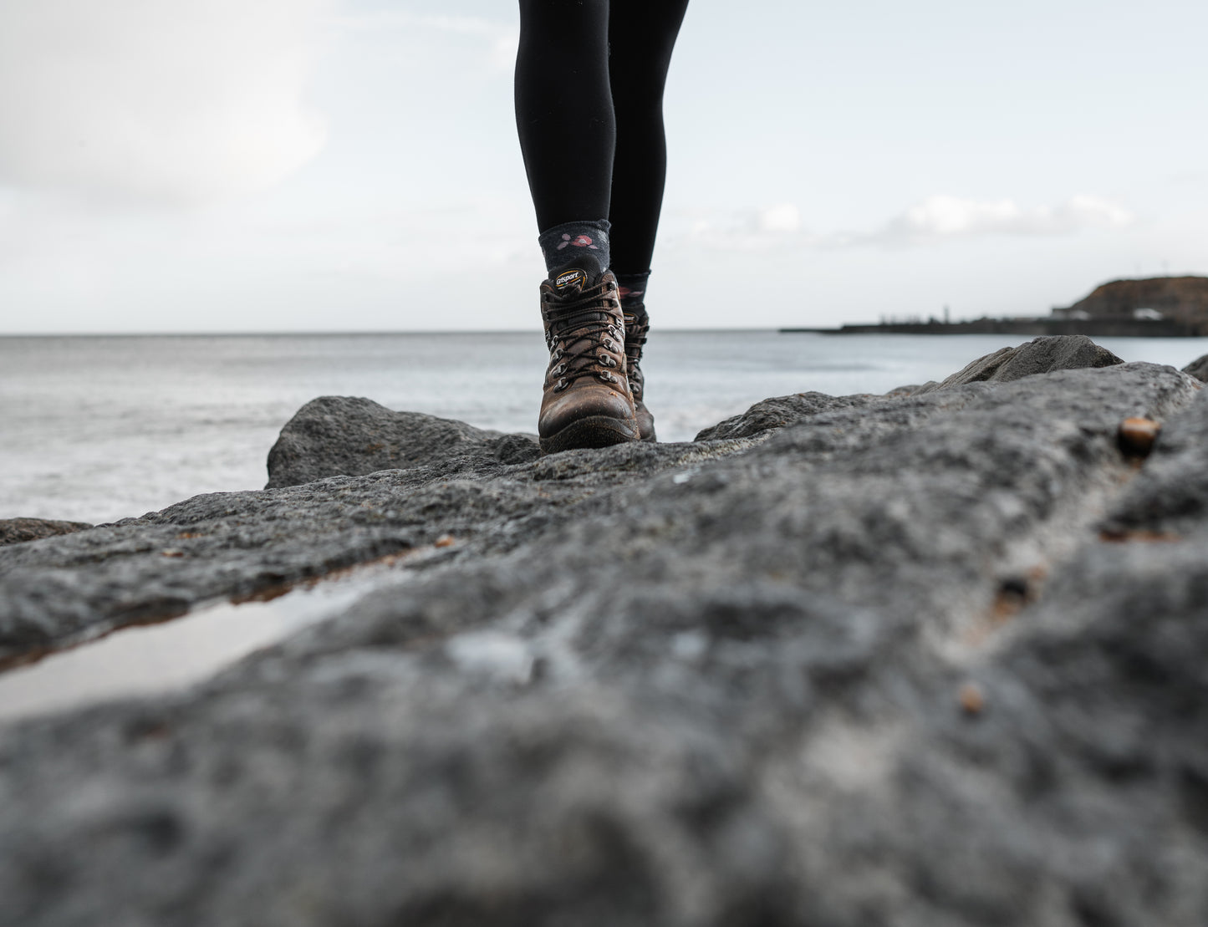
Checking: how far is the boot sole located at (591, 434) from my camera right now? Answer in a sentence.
It's 92.1cm away.
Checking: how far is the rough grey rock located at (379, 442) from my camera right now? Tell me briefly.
Close to 149.3cm.
